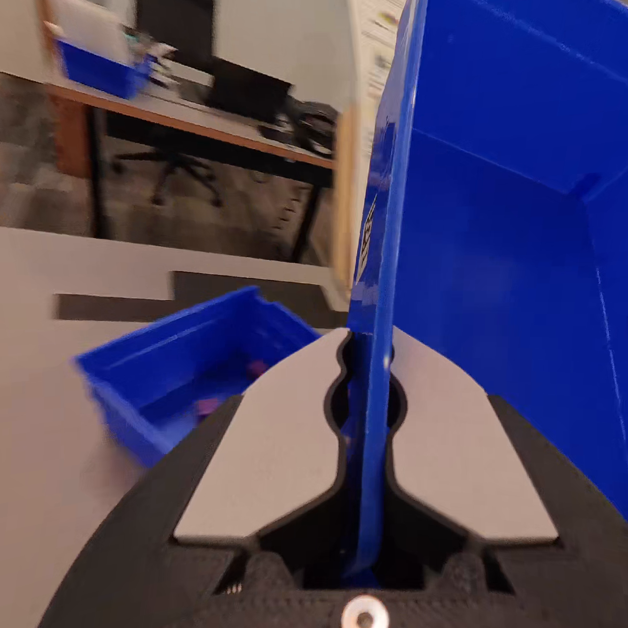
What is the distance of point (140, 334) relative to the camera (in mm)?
387

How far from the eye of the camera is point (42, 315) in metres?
0.50

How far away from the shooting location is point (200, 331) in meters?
0.45

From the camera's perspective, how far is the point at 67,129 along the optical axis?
2495mm

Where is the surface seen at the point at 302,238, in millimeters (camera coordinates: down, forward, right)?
(-437, 2444, -49)

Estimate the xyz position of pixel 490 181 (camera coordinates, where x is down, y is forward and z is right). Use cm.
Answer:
(-9.4, 27.3, 13.0)

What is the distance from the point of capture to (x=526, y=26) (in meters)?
0.22

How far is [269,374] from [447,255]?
0.17 m

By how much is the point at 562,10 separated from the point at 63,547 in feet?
1.65

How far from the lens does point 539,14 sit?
0.709 ft

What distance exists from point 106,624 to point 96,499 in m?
0.37

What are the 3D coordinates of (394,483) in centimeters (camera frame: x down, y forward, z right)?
(3.2, 6.6, 1.5)

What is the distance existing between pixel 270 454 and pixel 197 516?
1.7cm

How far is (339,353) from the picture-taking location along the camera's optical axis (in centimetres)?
10.9

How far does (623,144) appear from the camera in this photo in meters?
0.25

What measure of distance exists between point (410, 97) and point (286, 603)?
0.15m

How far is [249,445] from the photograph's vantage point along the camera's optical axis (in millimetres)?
79
